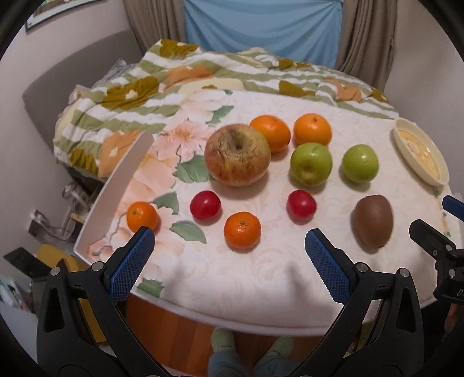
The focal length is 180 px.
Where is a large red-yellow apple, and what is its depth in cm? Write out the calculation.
Position in the image: (237, 154)
Edge pixels: (204, 155), (270, 155)
Span in the image = 270 - 204 = 66 px
Real span: about 6.9 cm
Distance = focal length * real span / span in the image = 180 * 6.9 / 66 = 18.8 cm
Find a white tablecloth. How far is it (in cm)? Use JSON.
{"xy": [246, 275], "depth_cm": 15.2}
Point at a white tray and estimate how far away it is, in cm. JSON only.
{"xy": [116, 191], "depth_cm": 19.3}
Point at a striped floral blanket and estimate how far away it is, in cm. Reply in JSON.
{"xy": [174, 84], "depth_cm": 77.1}
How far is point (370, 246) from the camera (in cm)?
14.6
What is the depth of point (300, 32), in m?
1.01
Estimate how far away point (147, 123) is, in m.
0.63
